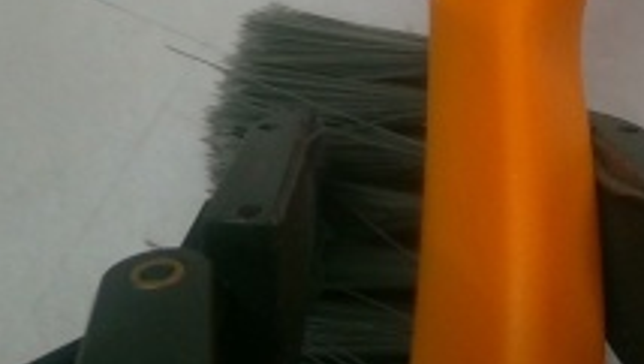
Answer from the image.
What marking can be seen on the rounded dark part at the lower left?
It has a yellowish ring on it.
distance from camera to the point at (x=395, y=266)?
0.110 m
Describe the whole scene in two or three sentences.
A smooth orange handle-like object stands upright in front of a brush with grey bristles. Dark gripper parts are visible at the lower left and at the right edge. Behind everything is a plain pale surface.
Which is farther away in this picture, the brush at (x=516, y=188) or the point at (x=76, y=272)?
the point at (x=76, y=272)
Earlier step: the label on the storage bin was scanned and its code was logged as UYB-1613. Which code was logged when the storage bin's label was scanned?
UYB-1613
I need to know which is nearer the camera, the point at (x=594, y=88) or the point at (x=461, y=191).
the point at (x=461, y=191)
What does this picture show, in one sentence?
It shows a close-up of a grey-bristled brush and a smooth orange handle-like object between dark gripper parts, against a pale background.
Say which is nearer to the lens: the point at (x=91, y=272) or the point at (x=473, y=182).
the point at (x=473, y=182)
